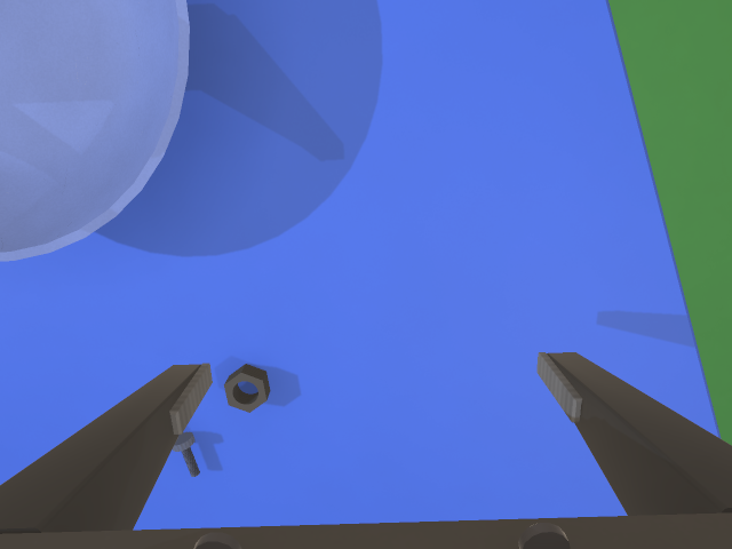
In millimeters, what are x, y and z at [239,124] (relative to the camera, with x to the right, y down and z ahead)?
(-46, -55, 178)

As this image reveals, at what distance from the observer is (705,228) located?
1.016 metres

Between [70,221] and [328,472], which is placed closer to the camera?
[70,221]

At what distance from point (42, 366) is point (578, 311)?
224 mm

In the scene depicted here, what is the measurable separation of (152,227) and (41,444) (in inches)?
4.46

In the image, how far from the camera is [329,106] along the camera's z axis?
17.7 centimetres

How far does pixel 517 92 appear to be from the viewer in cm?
17.6

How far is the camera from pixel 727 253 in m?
1.031

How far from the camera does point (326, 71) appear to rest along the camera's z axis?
0.174 m

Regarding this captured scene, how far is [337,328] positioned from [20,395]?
0.139 meters

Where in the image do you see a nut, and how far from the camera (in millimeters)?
[243,397], 204 millimeters

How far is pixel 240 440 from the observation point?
21.4 centimetres

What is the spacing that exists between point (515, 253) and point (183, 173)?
132 millimetres

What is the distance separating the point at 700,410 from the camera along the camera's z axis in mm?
212

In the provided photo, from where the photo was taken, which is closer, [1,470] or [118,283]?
[118,283]

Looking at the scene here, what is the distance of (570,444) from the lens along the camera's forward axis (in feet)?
0.709

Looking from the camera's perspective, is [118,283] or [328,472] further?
[328,472]

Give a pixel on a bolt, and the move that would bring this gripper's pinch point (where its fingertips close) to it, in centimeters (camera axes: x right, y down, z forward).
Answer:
(187,452), offset (-7.8, 5.5, 9.6)

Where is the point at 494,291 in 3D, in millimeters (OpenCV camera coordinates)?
(52, 7, 196)
